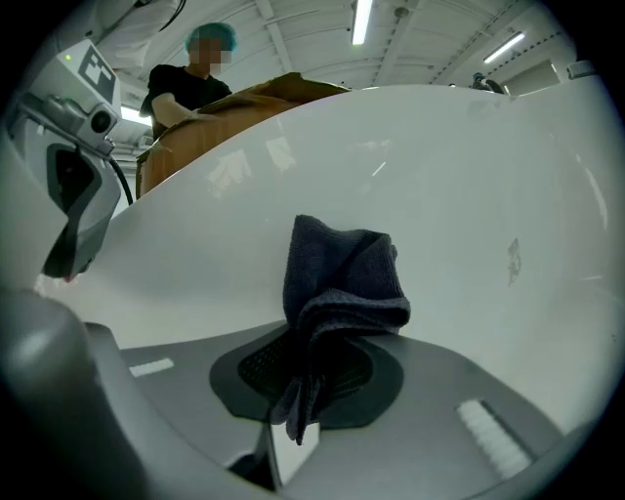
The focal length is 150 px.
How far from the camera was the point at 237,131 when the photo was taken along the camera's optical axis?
15.0 centimetres

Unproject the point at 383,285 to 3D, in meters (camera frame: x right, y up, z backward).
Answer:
(0.045, -0.024, -0.086)

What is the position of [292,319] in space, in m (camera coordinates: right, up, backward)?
(-0.013, -0.049, -0.093)

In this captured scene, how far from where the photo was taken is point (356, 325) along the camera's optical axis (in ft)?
0.24

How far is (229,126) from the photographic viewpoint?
0.15 meters

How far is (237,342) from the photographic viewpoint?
62 mm

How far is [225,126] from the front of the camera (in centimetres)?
14.9

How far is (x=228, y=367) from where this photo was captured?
0.04m

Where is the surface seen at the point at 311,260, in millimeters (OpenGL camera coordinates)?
(0, -9, -94)

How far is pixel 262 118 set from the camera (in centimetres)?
15.3

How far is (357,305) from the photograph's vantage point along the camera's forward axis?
74 millimetres

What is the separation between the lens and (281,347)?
0.08 metres

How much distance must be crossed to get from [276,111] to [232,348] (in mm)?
253
